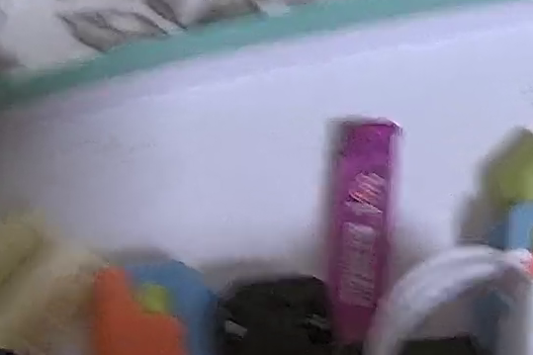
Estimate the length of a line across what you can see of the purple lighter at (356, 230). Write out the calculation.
Real size ~ 2.3 cm
Endpoints: (325, 228), (391, 233)
Size in the image = sqrt((391 - 325)**2 + (233 - 228)**2) = 66 px
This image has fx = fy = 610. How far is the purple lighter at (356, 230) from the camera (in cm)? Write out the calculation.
Distance = focal length * real size / size in the image = 610 * 2.3 / 66 = 21.3 cm
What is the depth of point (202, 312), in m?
0.180
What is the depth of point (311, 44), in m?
0.230
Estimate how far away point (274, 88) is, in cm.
23.5
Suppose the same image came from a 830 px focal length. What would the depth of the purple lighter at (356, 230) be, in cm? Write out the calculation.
Distance = focal length * real size / size in the image = 830 * 2.3 / 66 = 28.9 cm
